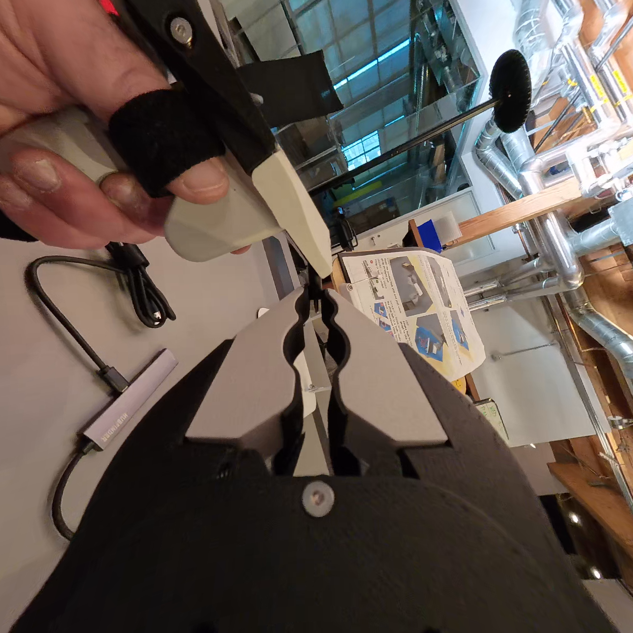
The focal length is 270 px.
Query: I need to know which is nearer the camera, the grey table located at (205, 291) or the silver hub located at (132, 401).
Result: It's the silver hub.
Query: Would you say the point at (199, 195) lies more than 200 millimeters from where the camera is? (Y/N)
Result: N
Query: So how far away from us is the point at (374, 16) in this picture? In mm, please.
Result: The camera is 4406 millimeters from the point at (374, 16).
Query: Which of these two is further from the camera: the point at (356, 348), the point at (459, 127)?
Result: It would be the point at (459, 127).
Query: Give me the direct distance from the silver hub located at (132, 401) to the grey table located at (205, 291). In mm, please.
Result: It comes to 186 millimeters.
Query: Find the depth of the point at (54, 346). In mm, please.
Result: Its depth is about 201 millimeters.
